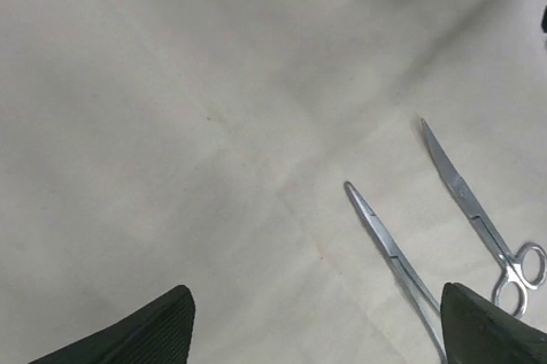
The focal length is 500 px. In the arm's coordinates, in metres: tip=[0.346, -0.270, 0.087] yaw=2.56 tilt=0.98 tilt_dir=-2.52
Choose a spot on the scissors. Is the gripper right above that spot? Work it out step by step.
Scissors: at (510, 261)
Going straight down, the gripper lands at: (242, 281)
Offset right in the image ≈ 0.166 m
Offset up in the image ≈ 0.005 m
Image right, in the arm's axes = (cos(yaw), sin(yaw)) = (cos(2.56), sin(2.56)) = (-0.836, 0.549)
Image up, in the arm's axes = (-sin(yaw), cos(yaw)) = (-0.549, -0.836)
Move = offset right · image right + offset up · image up = 0.166 · (-0.836, 0.549) + 0.005 · (-0.549, -0.836) = (-0.142, 0.087) m
Target = tip + move = (0.346, -0.270) + (-0.142, 0.087) = (0.204, -0.183) m
Length of the move = √((-0.142)² + 0.087²) = 0.167 m
Lined up (within 0.02 m)? 0.167 ≥ 0.02, so no
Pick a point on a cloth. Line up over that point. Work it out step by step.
Cloth: at (107, 117)
Going straight down, the gripper lands at: (242, 281)
Offset right in the image ≈ -0.054 m
Offset up in the image ≈ 0.060 m
Image right, in the arm's axes = (cos(yaw), sin(yaw)) = (cos(2.56), sin(2.56)) = (-0.836, 0.549)
Image up, in the arm's axes = (-sin(yaw), cos(yaw)) = (-0.549, -0.836)
Move = offset right · image right + offset up · image up = -0.054 · (-0.836, 0.549) + 0.060 · (-0.549, -0.836) = (0.012, -0.080) m
Target = tip + move = (0.346, -0.270) + (0.012, -0.080) = (0.358, -0.350) m
Length of the move = √(0.012² + (-0.080)²) = 0.081 m
Lined up before the move (within 0.02 m)? 0.081 ≥ 0.02, so no
